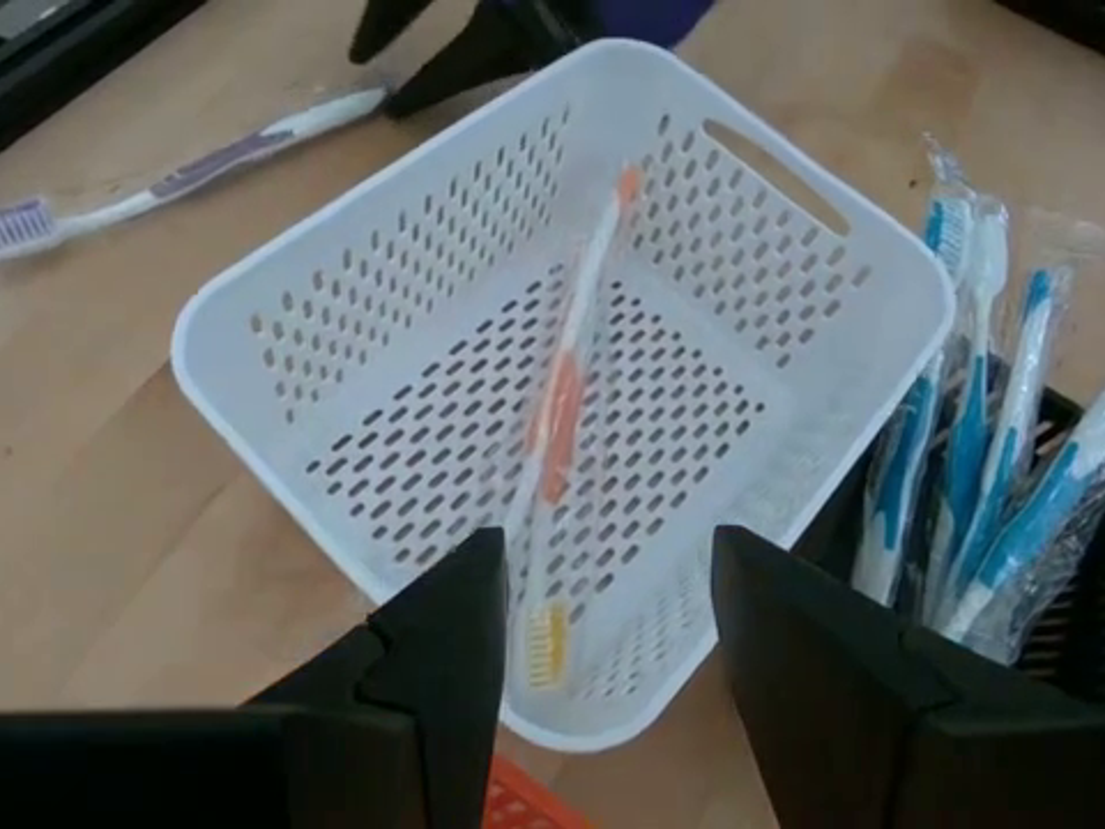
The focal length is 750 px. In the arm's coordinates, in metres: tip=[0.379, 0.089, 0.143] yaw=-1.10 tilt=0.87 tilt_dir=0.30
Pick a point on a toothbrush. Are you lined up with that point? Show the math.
Toothbrush: pixel (14, 231)
Spot straight below the gripper: (479, 700)
Error right in the image ≈ -0.173 m
Error up in the image ≈ 0.149 m
Image right, in the arm's axes = (cos(yaw), sin(yaw)) = (cos(-1.10), sin(-1.10)) = (0.454, -0.891)
Image up, in the arm's axes = (-sin(yaw), cos(yaw)) = (0.891, 0.454)
Move = error right * image right + error up * image up = -0.173 * (0.454, -0.891) + 0.149 * (0.891, 0.454) = (0.054, 0.222) m
New position = tip + move = (0.379, 0.089) + (0.054, 0.222) = (0.433, 0.311) m
Distance to move = sqrt(0.054^2 + 0.222^2) = 0.228 m
Lined up (within 0.02 m)? 0.228 >= 0.02, so no
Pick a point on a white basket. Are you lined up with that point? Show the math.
White basket: pixel (362, 344)
Spot straight below the gripper: (479, 700)
Error right in the image ≈ -0.048 m
Error up in the image ≈ 0.110 m
Image right, in the arm's axes = (cos(yaw), sin(yaw)) = (cos(-1.10), sin(-1.10)) = (0.454, -0.891)
Image up, in the arm's axes = (-sin(yaw), cos(yaw)) = (0.891, 0.454)
Move = error right * image right + error up * image up = -0.048 * (0.454, -0.891) + 0.110 * (0.891, 0.454) = (0.076, 0.093) m
New position = tip + move = (0.379, 0.089) + (0.076, 0.093) = (0.455, 0.182) m
Distance to move = sqrt(0.076^2 + 0.093^2) = 0.120 m
Lined up (within 0.02 m)? 0.120 >= 0.02, so no
